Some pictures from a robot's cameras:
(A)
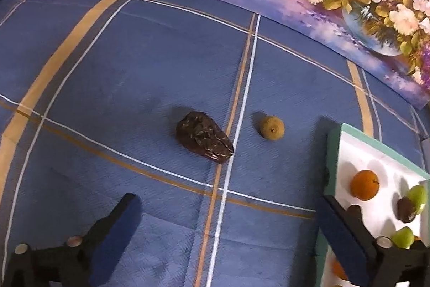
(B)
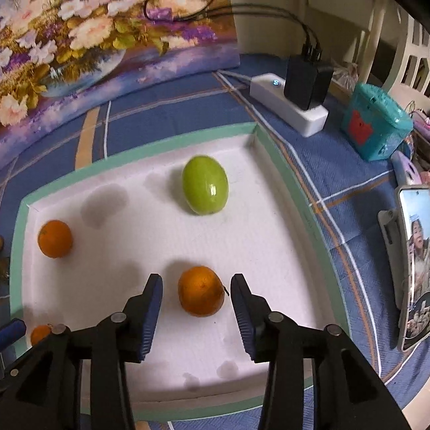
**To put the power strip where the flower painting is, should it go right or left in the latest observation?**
left

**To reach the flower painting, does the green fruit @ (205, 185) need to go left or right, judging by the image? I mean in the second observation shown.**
left

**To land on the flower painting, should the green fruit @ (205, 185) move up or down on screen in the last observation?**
up

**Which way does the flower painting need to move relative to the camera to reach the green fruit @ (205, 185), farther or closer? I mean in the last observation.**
closer

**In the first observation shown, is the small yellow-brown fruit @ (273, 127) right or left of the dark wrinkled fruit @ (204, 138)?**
right

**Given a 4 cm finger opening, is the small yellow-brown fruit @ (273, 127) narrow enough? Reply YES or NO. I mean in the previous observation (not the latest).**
YES

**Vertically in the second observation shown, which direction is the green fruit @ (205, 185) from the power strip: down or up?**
down

